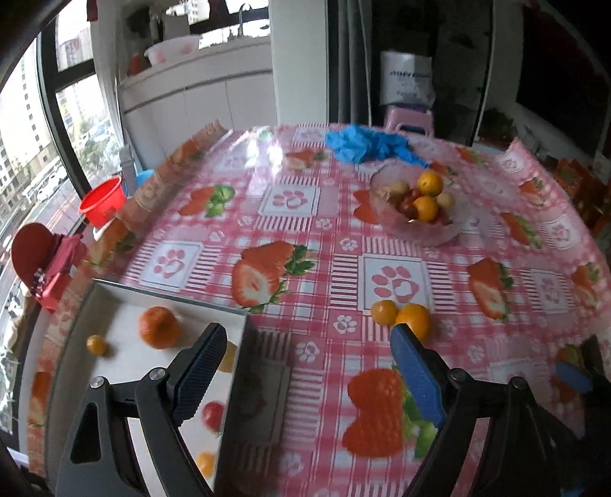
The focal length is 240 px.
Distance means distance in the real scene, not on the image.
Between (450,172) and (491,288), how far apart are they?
254 mm

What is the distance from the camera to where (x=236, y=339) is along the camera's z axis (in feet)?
0.599

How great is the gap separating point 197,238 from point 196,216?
0.046 metres

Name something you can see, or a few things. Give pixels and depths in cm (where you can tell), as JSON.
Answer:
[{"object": "round table", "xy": [290, 214], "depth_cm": 28.7}, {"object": "small yellow fruit", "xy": [96, 345]}, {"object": "white tray", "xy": [122, 325], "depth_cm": 18.8}, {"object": "red box", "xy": [57, 268]}, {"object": "clear glass bowl", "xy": [386, 208]}, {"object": "red fruit", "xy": [213, 415], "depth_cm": 12.9}]

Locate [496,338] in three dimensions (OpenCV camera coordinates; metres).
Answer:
(0.186, 0.076, 0.168)

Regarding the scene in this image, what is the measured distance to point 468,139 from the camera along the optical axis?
1285mm

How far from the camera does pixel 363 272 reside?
0.751 feet

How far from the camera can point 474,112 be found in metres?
1.108

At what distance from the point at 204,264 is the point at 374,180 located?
0.214m

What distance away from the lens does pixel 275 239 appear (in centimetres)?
26.1

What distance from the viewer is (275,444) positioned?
133 mm

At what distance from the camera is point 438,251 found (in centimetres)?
24.2

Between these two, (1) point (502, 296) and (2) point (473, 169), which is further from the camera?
(2) point (473, 169)

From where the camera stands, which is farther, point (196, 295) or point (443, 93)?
point (443, 93)

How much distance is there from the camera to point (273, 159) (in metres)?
0.388

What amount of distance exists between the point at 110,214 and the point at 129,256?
45.52 inches

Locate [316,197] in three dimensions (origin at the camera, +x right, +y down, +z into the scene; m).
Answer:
(0.011, -0.086, 0.308)

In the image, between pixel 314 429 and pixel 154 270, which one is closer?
pixel 314 429
